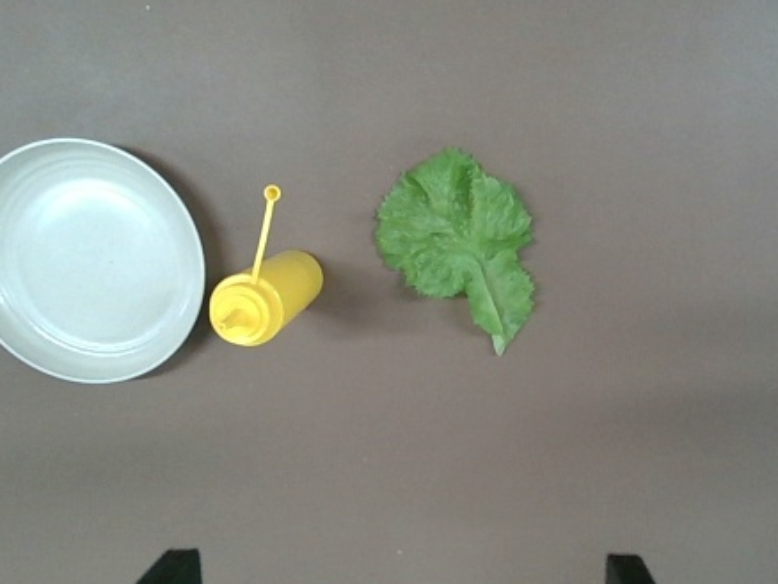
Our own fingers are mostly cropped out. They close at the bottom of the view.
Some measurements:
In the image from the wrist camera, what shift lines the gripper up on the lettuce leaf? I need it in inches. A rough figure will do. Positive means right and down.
[1, -3]
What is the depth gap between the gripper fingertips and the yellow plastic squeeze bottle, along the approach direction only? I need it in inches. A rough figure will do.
11
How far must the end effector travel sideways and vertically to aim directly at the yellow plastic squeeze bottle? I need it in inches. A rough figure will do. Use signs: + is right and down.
[-4, -2]
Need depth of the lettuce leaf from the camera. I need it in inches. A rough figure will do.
22
